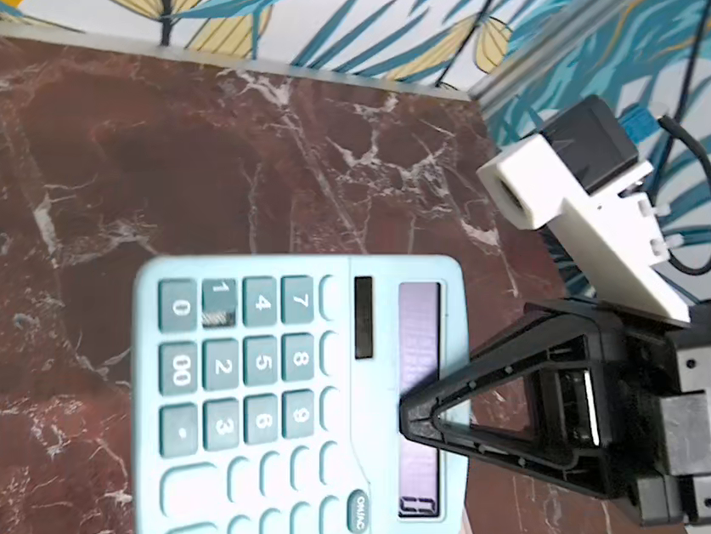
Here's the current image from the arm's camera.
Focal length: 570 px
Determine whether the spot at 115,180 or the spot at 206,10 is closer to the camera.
The spot at 115,180 is closer to the camera.
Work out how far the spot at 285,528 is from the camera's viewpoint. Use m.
I'd estimate 0.226 m.
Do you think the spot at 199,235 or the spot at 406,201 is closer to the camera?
The spot at 199,235 is closest.
